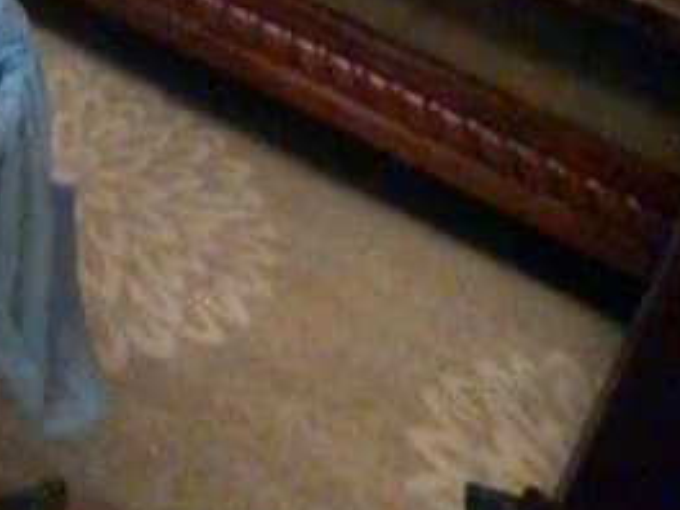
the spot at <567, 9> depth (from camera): 83 centimeters
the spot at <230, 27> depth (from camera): 89 centimeters
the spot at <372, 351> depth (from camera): 79 centimeters
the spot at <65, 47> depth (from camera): 99 centimeters
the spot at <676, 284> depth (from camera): 51 centimeters
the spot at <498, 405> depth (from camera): 80 centimeters
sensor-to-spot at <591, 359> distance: 91 centimeters
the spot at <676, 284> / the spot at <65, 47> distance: 74 centimeters
